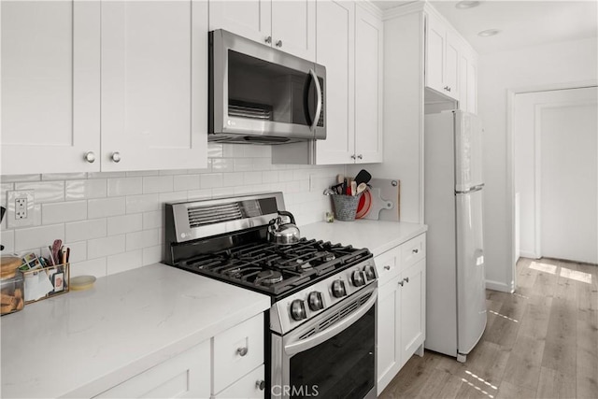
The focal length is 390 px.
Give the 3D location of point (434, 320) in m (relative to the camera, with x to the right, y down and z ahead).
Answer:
(0.98, 0.87, 2.79)

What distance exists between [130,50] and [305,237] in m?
1.32

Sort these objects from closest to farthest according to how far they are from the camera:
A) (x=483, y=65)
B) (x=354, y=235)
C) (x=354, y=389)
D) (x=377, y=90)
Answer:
(x=354, y=389), (x=354, y=235), (x=377, y=90), (x=483, y=65)

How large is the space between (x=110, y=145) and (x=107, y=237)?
0.51 m

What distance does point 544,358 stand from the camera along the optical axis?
273cm

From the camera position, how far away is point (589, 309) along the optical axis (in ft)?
11.8

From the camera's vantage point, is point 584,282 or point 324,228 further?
point 584,282

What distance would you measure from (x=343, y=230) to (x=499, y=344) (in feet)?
5.17

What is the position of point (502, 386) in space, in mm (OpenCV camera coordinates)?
(1259, 1157, 2408)

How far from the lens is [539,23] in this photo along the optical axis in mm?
3193

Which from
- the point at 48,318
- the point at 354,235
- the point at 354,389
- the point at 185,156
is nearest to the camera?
the point at 48,318

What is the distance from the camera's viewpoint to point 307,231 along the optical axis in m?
2.50

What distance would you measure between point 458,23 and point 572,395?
276 centimetres

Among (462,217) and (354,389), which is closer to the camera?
(354,389)

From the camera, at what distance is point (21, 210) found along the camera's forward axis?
1328 mm

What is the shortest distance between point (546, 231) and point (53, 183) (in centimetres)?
580

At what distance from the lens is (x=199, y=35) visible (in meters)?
1.51

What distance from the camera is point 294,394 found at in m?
1.43

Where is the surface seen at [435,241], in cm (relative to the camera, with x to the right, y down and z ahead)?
(98, 30, 278)

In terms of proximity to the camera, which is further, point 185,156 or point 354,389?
point 354,389

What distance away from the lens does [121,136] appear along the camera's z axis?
4.14 ft

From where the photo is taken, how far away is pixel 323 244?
6.70 feet

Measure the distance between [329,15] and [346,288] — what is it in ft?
5.14
